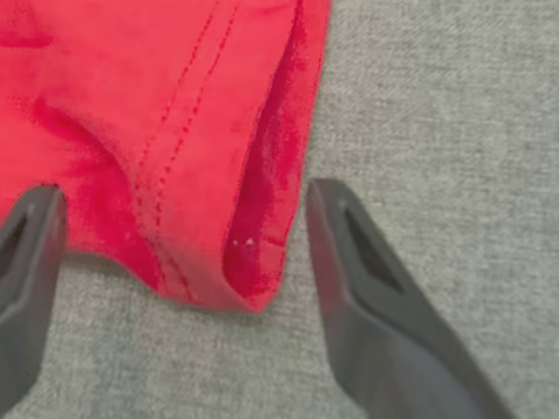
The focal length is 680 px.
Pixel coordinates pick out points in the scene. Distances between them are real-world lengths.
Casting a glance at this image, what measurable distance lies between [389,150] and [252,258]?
1.33 inches

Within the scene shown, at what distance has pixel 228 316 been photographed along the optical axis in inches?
4.84

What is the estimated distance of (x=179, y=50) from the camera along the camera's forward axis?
127 mm

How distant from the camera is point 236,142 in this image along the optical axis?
0.375ft

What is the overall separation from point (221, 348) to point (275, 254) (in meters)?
0.02

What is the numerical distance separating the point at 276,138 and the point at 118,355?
0.05 metres

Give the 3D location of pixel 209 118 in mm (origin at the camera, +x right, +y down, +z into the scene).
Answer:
(-12, -16, 116)

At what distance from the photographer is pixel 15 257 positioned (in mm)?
86

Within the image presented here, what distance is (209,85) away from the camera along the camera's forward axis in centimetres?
12.1

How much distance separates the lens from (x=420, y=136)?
0.13 m

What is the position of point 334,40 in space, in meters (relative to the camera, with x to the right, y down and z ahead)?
(0.011, -0.034, 0.139)

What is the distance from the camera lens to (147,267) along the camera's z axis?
0.390 ft

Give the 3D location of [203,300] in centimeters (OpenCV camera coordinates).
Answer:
(-1.3, 1.5, 11.7)

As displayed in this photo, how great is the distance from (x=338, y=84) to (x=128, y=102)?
42 mm

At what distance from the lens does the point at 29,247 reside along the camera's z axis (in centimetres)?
8.6

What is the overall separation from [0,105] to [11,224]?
5.3cm

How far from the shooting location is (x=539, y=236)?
12.6 centimetres
